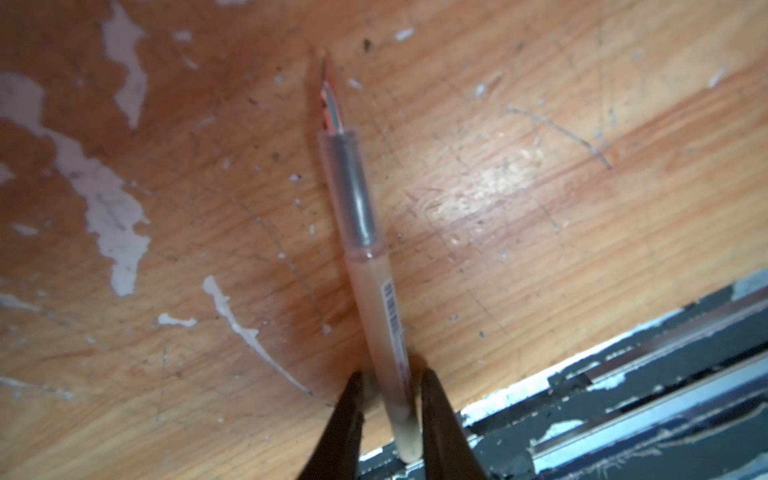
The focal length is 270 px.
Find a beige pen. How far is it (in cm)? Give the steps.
Pixel: (366, 257)
Opposite edges: (346, 263), (387, 253)
Size in pixels = √((387 − 346)² + (263 − 253)²) = 42 px
Actual size ≈ 1.2 cm
Depth = focal length × actual size ÷ size in pixels = 270 × 1.2 ÷ 42 = 7.7 cm
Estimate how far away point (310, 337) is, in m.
0.088
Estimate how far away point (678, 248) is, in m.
0.090
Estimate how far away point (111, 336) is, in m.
0.082
